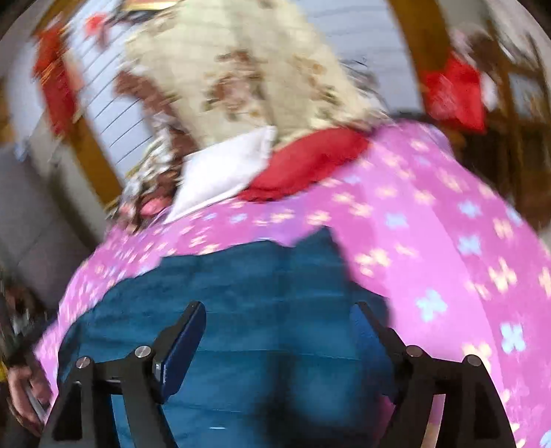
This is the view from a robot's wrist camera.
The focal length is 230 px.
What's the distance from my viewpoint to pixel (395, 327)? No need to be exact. 8 inches
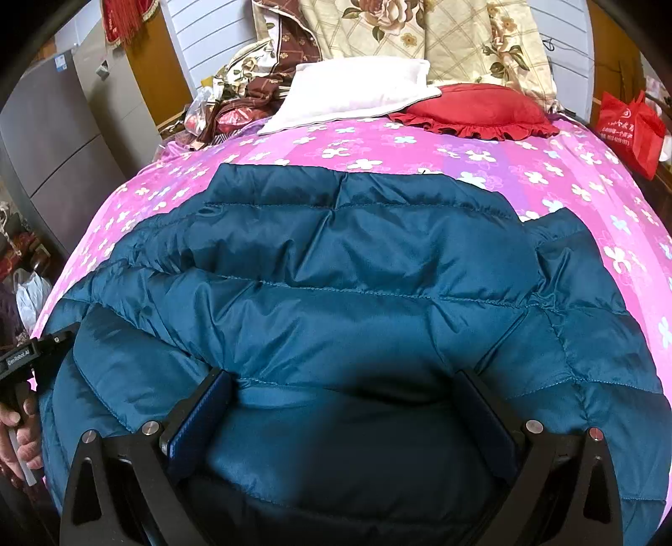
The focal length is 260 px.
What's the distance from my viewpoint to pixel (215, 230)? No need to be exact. 5 inches
